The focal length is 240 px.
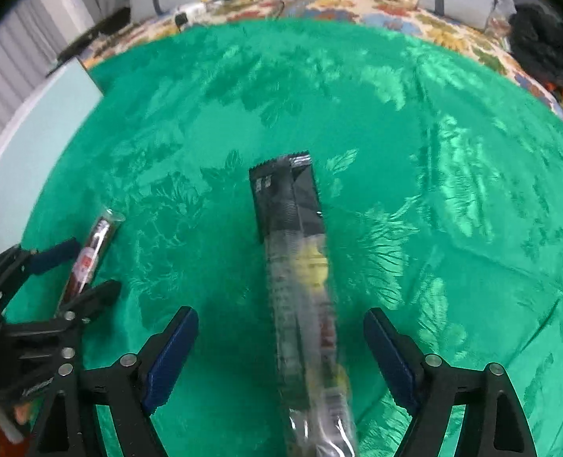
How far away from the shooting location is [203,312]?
132 mm

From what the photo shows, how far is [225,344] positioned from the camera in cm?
12.4

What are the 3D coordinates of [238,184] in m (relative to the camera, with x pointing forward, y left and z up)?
(0.166, 0.030, 0.030)

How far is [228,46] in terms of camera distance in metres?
0.27

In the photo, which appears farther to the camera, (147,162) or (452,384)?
(147,162)

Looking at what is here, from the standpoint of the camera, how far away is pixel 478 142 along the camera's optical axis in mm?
157

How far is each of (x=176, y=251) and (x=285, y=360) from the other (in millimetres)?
97

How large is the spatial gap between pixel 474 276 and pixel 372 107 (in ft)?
0.51

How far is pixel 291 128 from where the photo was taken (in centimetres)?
18.2

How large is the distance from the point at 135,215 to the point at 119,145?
0.11 m

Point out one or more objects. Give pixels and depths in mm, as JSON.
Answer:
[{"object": "sausage", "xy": [89, 254], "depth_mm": 144}]

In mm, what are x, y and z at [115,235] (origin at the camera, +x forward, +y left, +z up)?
(164, 133, -3)

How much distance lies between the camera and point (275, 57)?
0.23 metres

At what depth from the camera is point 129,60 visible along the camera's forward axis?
1.120 feet

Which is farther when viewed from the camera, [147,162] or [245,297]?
[147,162]

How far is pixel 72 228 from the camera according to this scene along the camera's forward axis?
0.585ft

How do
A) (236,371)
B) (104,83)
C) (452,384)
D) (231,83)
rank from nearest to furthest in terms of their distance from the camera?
(452,384) → (236,371) → (231,83) → (104,83)

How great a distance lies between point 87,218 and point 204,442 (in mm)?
211
